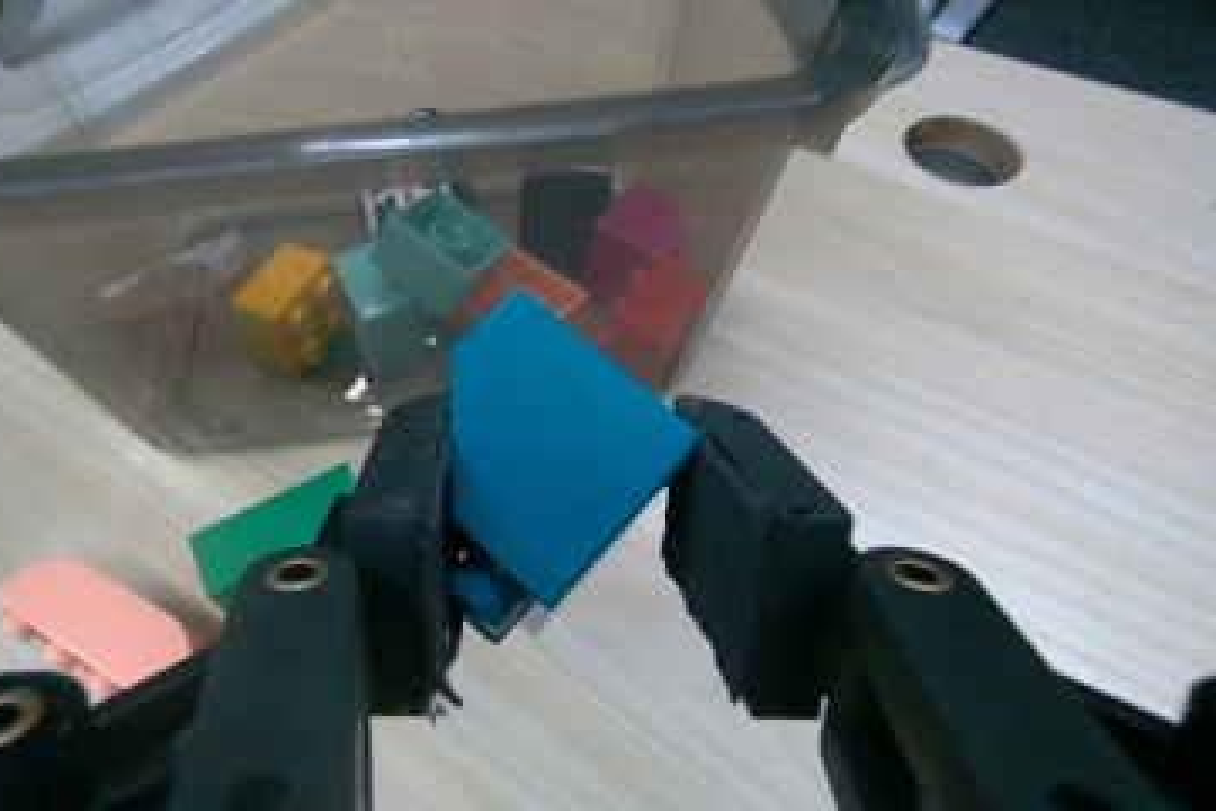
| required jaw opening for the blue brick located at (569, 444) | 0.029 m |
| closer: the blue brick located at (569, 444) or the teal block located at (437, 244) | the blue brick |
